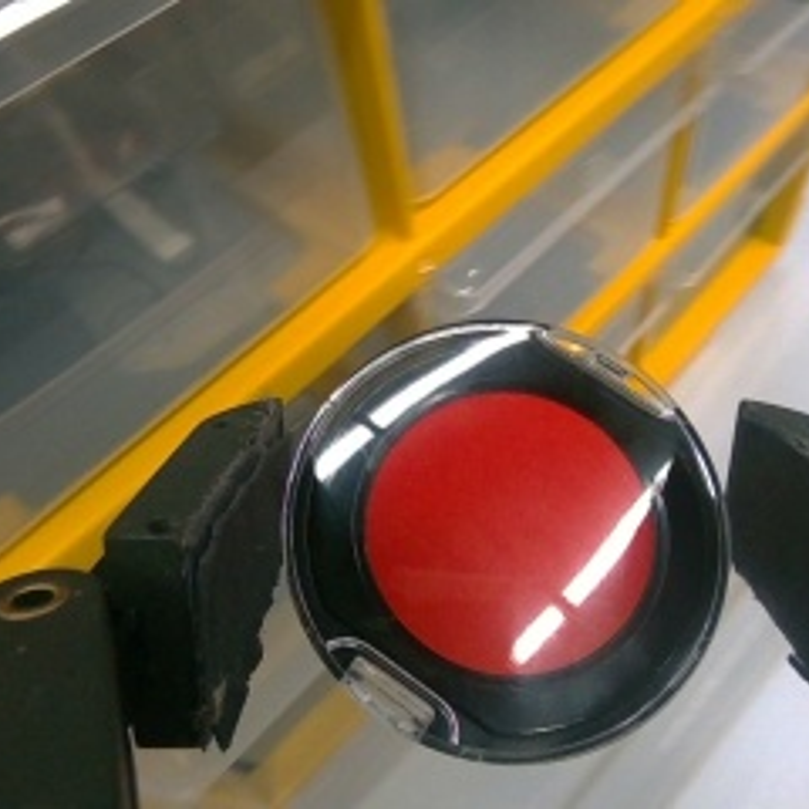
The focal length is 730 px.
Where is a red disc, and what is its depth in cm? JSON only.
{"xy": [510, 530], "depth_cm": 8.3}
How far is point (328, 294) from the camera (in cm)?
15.3
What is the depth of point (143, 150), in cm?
10.7
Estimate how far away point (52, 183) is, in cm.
10.0
